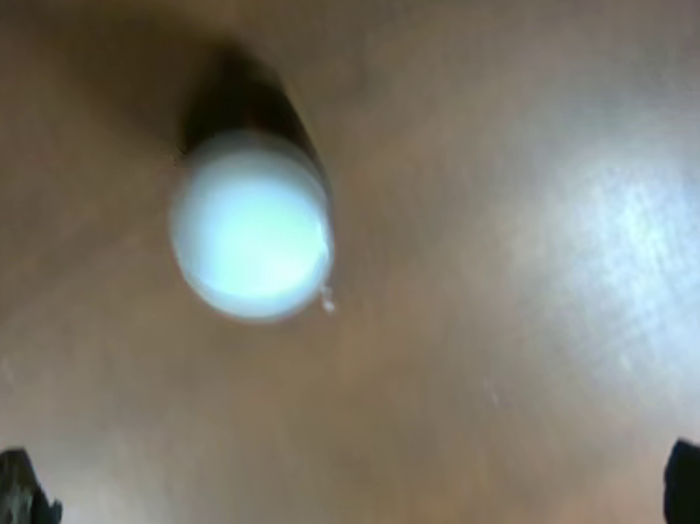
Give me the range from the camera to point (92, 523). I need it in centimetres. around 27.0 centimetres
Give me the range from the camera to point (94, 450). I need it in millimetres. around 255 millimetres
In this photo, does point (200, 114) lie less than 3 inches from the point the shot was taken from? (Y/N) N
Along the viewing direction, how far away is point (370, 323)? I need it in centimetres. around 24.6 centimetres
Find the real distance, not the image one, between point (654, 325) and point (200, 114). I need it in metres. around 0.205 metres
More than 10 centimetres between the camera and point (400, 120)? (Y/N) Y
